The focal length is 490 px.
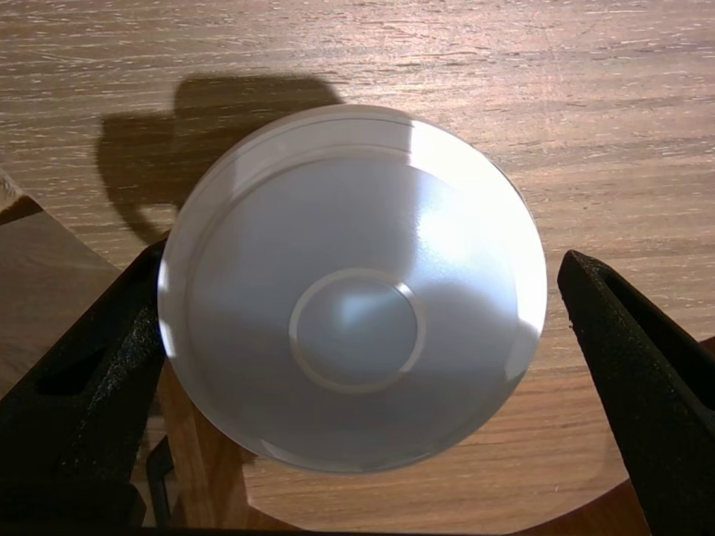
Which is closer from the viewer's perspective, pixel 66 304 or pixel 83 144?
pixel 83 144

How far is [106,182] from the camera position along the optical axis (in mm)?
146

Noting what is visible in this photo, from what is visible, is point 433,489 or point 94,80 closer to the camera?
point 94,80

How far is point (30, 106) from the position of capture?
138 mm

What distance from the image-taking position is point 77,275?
78.1cm

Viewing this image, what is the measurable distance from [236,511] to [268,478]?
29mm

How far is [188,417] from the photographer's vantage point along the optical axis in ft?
0.67

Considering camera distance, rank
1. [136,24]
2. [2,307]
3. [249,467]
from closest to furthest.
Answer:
[136,24], [249,467], [2,307]

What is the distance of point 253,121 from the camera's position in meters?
0.15

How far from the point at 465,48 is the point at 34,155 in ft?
0.44

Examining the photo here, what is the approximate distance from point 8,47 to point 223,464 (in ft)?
0.67

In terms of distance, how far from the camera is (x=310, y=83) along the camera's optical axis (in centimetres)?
14.7

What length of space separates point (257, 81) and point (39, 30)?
0.204 ft

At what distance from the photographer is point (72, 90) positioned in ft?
0.46

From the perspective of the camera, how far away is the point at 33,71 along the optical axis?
0.14 meters

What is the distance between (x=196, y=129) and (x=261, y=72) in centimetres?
2.6

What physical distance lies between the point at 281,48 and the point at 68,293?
79.6cm

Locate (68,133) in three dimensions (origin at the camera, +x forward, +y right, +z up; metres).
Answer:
(0.141, -0.086, 0.040)

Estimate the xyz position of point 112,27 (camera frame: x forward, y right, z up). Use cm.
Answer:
(13.9, -7.1, 7.0)

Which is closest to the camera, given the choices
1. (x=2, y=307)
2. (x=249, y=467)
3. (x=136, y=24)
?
(x=136, y=24)

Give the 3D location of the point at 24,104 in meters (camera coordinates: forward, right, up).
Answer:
(0.137, -0.097, 0.048)

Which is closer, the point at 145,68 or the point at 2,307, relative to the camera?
the point at 145,68

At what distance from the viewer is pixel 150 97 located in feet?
0.47
